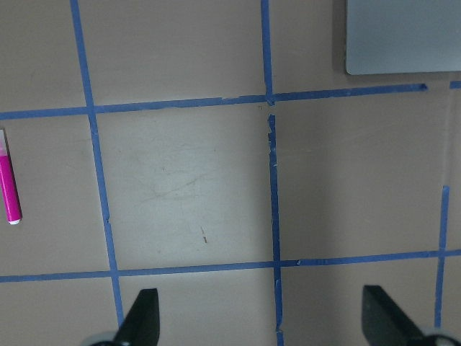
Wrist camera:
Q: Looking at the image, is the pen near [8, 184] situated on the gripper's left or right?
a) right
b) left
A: b)
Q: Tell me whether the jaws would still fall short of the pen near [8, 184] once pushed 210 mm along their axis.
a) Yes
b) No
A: a)
